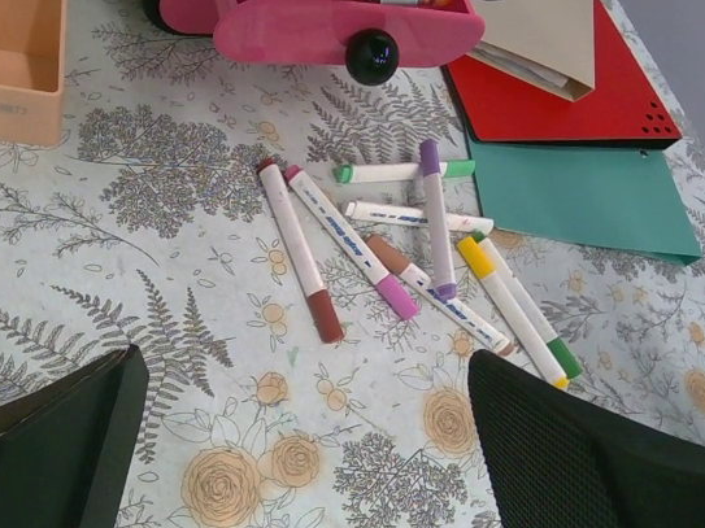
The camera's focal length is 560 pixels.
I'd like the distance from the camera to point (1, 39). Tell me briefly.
29.8 cm.
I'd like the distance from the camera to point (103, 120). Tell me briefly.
32.0 cm.
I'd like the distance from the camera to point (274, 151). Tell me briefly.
37.0 cm.
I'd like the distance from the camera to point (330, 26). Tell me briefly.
30.3 cm.
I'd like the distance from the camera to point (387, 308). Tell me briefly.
35.7 cm.
